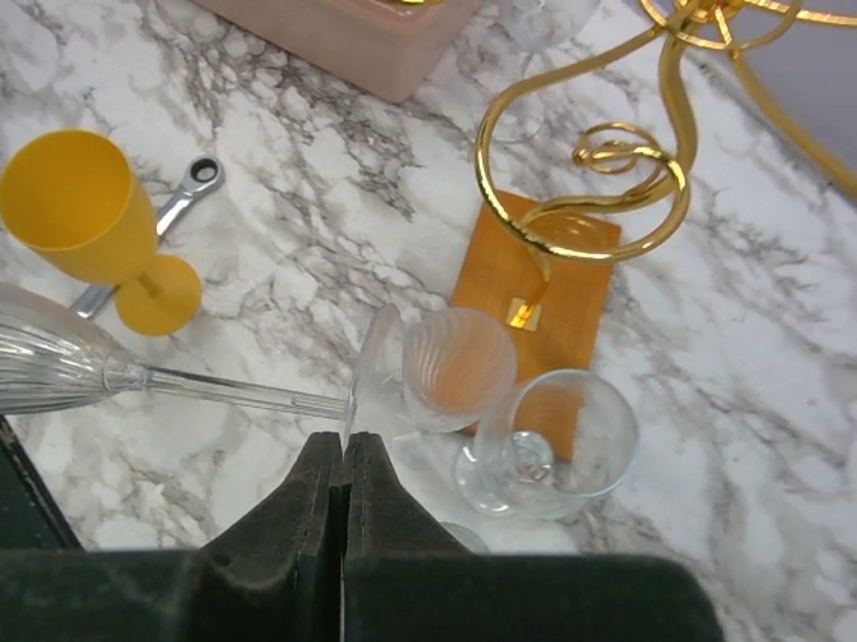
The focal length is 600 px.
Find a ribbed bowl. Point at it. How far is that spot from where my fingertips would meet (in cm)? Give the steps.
Where the fingertips would meet: at (349, 447), depth ≈ 14.9 cm
Ribbed bowl: at (458, 353), depth ≈ 30.3 cm
Forward = object depth - fingertip depth = 30.3 - 14.9 = 15.4 cm
Right of the fingertips ≈ 4.9 cm
Down from the fingertips ≈ -2.7 cm
Total distance = √(forward² + right² + down²) = √(15.4² + 4.9² + (-2.7)²) = 16.4 cm
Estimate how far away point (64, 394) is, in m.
0.176
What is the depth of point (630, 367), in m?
0.496
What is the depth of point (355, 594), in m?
0.033
